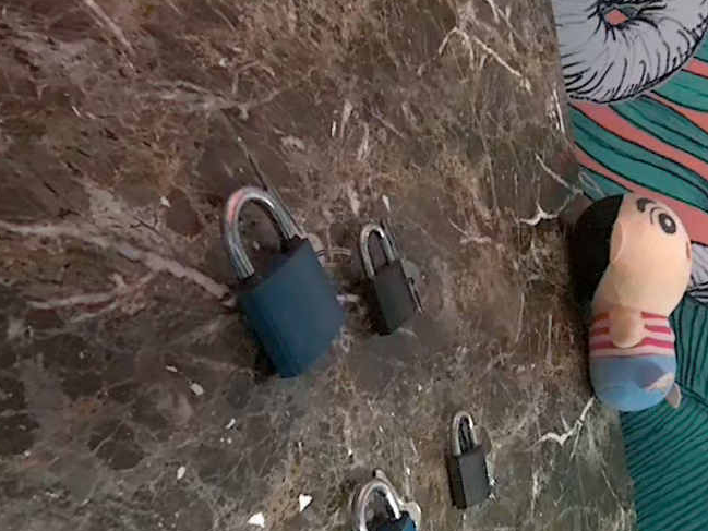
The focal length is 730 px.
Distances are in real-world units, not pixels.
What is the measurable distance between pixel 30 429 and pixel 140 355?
4.5 cm

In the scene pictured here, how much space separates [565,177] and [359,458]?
1.331 ft

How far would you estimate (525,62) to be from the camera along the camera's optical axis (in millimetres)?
630

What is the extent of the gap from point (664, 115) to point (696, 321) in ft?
0.646

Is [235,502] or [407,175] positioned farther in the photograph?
[407,175]

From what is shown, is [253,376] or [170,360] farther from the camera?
[253,376]

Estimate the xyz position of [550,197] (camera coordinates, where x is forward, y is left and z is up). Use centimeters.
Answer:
(62.7, -17.2, 5.3)

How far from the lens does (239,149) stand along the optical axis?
0.319m

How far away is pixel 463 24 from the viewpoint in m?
0.534

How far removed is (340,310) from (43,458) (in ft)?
0.459

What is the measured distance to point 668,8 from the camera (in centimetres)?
72.9

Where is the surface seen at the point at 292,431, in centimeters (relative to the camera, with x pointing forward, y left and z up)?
(31.0, 2.4, -6.6)

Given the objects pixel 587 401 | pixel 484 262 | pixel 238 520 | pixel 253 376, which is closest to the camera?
pixel 238 520

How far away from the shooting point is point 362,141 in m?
0.399

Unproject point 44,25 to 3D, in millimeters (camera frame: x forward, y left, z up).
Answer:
(257, 97, 70)

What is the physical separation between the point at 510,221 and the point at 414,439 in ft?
0.707

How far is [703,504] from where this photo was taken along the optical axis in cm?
69.9

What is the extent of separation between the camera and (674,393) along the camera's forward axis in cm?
61.3

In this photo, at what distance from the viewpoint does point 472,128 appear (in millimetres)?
517

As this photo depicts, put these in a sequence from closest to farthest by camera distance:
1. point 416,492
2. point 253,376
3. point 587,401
1. point 253,376
2. point 416,492
3. point 587,401

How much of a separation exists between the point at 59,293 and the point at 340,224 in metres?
0.157

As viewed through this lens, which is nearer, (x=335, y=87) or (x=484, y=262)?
(x=335, y=87)

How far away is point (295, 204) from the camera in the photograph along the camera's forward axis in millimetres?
343
